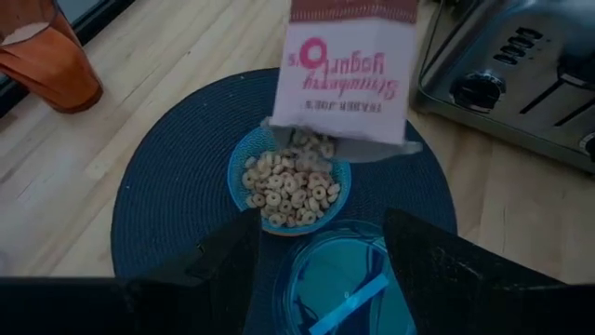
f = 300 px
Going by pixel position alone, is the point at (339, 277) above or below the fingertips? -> Below
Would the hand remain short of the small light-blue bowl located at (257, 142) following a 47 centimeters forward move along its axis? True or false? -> False
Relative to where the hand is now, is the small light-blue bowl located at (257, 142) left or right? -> left
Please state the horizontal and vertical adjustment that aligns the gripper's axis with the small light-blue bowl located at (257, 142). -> Left by 5.5 centimeters, down by 2.6 centimeters
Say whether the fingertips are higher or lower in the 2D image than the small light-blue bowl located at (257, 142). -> Lower
